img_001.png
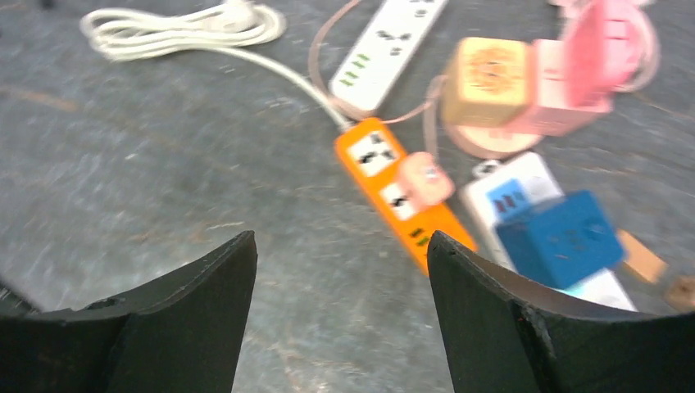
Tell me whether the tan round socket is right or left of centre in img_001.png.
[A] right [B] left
[A] right

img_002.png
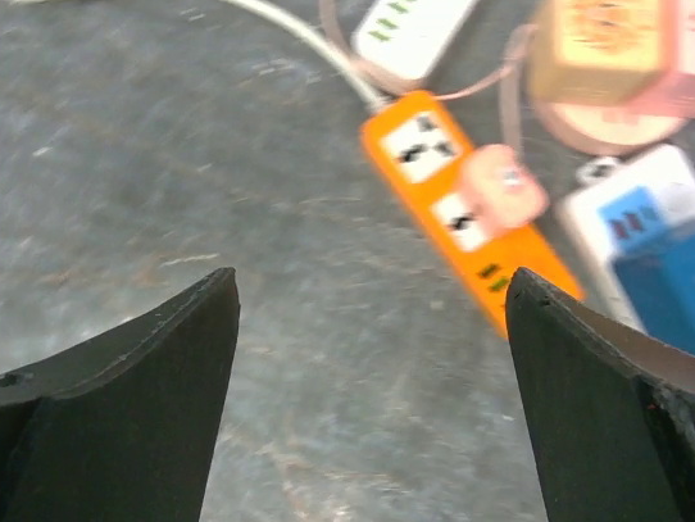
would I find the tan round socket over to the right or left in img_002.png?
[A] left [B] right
[B] right

